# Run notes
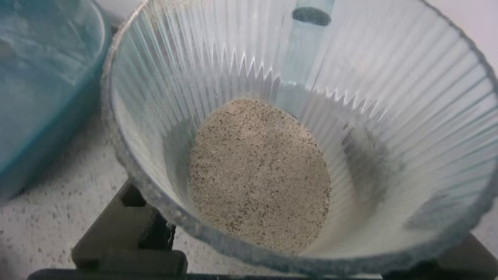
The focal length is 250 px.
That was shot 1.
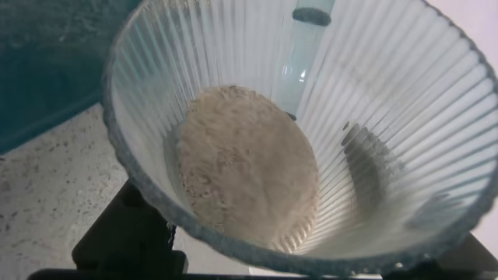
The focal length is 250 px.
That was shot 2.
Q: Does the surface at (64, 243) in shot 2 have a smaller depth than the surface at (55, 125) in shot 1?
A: No
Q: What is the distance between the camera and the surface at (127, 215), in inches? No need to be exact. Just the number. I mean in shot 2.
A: 3
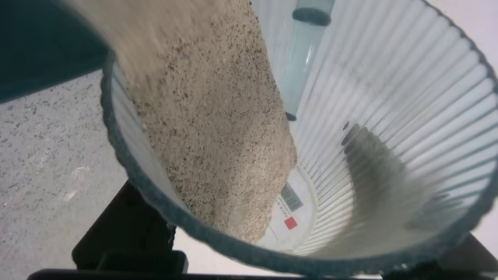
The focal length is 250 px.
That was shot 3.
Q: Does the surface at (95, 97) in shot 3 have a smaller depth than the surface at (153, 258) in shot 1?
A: No
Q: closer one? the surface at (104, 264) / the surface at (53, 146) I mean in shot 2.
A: surface at (104, 264)
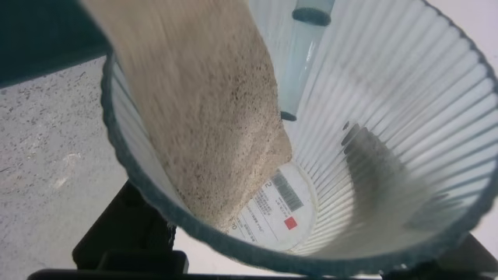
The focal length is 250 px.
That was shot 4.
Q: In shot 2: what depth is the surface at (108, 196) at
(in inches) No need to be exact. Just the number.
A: 9
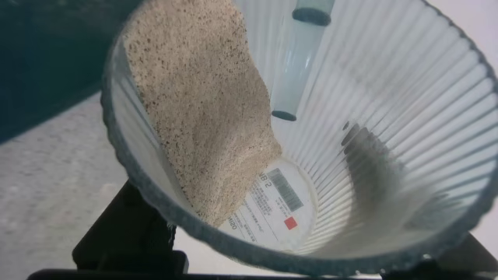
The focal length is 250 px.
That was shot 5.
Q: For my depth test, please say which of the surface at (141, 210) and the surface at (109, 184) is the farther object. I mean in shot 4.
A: surface at (109, 184)
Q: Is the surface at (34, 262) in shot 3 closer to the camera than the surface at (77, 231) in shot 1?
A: No
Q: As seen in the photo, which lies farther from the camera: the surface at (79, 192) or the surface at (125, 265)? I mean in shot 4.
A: surface at (79, 192)
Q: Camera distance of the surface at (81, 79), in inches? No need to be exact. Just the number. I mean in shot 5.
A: 4
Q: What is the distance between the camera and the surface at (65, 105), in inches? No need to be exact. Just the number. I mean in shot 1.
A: 6
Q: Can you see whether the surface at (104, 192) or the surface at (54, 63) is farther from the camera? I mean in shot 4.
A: surface at (104, 192)
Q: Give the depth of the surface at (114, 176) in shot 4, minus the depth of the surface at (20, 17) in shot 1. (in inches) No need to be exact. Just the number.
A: 10
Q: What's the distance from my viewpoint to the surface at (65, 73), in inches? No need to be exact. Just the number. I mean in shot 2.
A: 4
